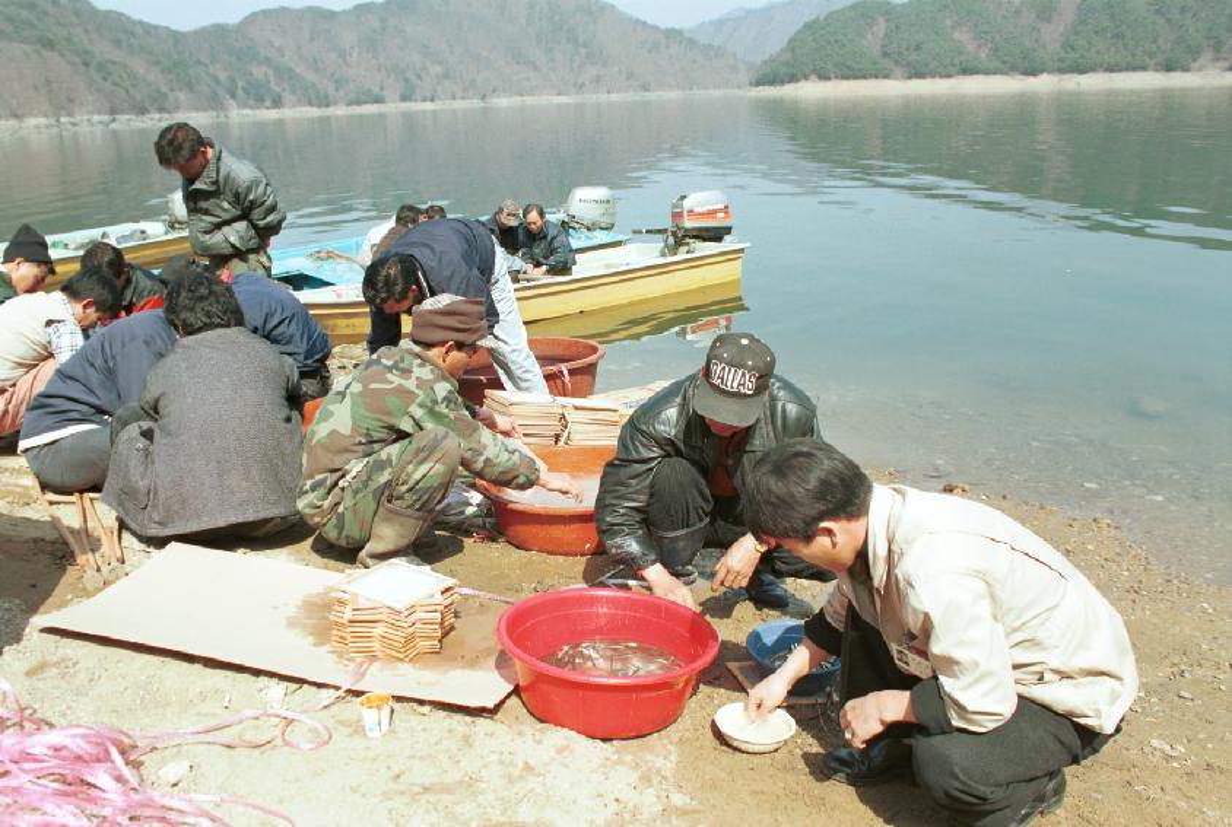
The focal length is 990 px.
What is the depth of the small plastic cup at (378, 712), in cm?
318.6
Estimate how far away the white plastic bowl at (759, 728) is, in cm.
319.1
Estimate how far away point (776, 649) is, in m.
3.777
